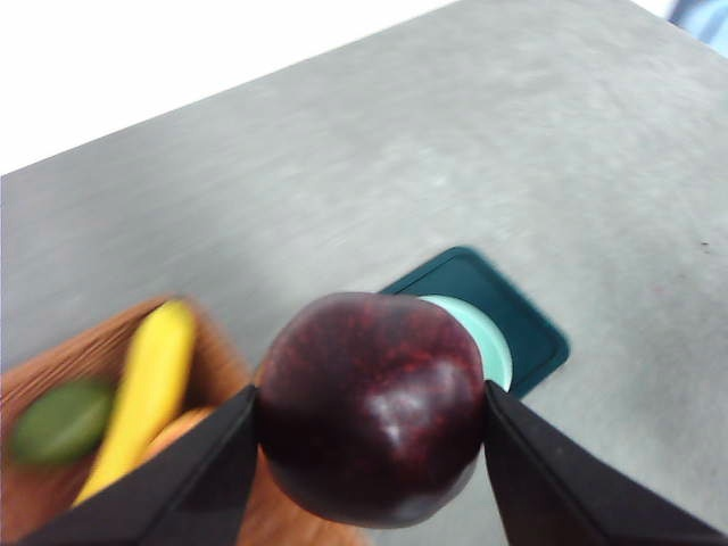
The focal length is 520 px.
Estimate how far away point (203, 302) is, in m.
0.506
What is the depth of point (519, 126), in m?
0.687
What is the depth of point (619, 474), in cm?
8.1
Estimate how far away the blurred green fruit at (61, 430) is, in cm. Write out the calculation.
Real size ≈ 5.8 cm
Endpoints: (61, 383), (61, 465)
Size in the image = 465 - 383 = 82 px
Distance from the camera = focal length * real size / size in the image = 520 * 5.8 / 82 = 36.8 cm
